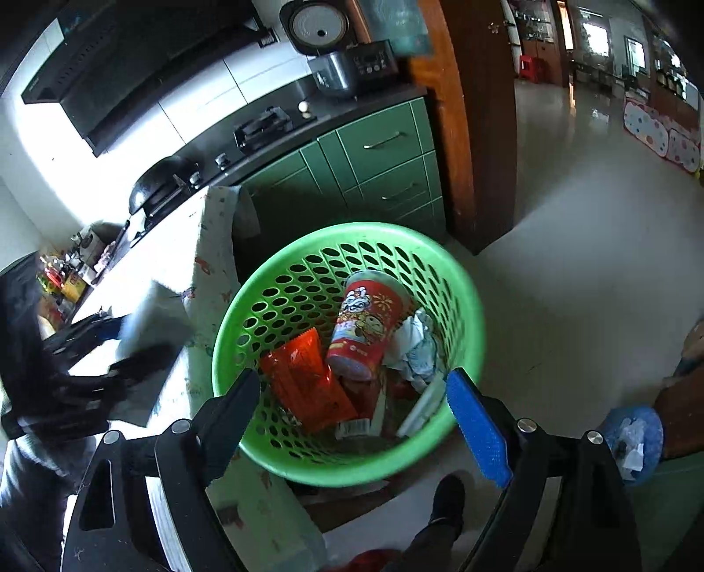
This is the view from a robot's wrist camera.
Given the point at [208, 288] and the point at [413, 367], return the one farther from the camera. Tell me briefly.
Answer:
The point at [208, 288] is more distant.
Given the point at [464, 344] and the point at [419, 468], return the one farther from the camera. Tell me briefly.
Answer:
The point at [419, 468] is more distant.
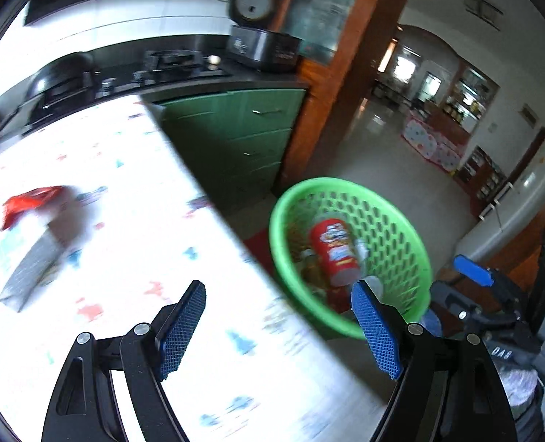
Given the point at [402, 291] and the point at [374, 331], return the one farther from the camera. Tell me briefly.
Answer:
The point at [402, 291] is more distant.
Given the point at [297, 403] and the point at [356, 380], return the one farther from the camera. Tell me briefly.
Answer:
The point at [356, 380] is more distant.
